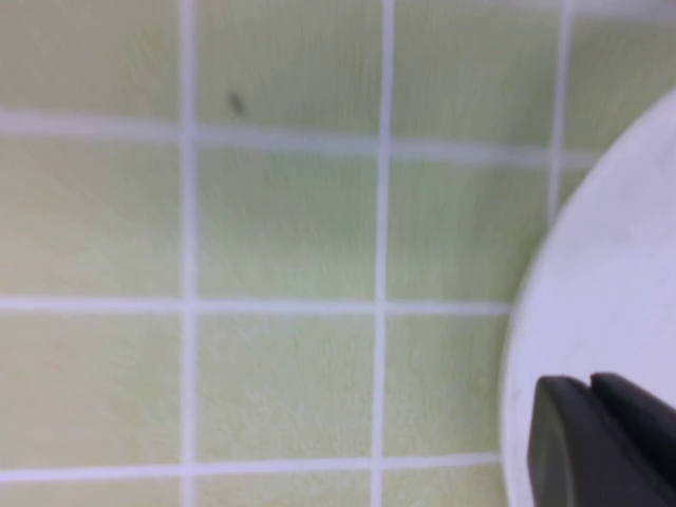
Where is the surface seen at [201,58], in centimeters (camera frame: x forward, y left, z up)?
(15.3, 3.2, 4.9)

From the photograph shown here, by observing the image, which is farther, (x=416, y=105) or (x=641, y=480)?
(x=416, y=105)

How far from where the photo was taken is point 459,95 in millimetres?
165

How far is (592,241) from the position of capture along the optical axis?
0.17m

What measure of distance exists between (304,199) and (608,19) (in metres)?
0.10

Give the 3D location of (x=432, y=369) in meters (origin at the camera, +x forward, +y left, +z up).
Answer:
(0.169, -0.026, -0.028)

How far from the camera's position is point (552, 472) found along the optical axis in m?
0.10

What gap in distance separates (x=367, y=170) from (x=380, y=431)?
0.223 ft

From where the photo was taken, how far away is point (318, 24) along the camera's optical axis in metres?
0.16

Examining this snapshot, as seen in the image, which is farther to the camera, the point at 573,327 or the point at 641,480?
the point at 573,327

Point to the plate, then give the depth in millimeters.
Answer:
[614, 297], 176 millimeters

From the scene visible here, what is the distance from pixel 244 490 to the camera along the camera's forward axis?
16.1 centimetres

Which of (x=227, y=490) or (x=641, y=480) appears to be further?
(x=227, y=490)

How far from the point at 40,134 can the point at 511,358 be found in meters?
0.13

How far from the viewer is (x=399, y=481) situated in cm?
16.8

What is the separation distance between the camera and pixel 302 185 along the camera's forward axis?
15.9cm

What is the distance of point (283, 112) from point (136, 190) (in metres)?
0.04

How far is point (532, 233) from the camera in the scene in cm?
17.2
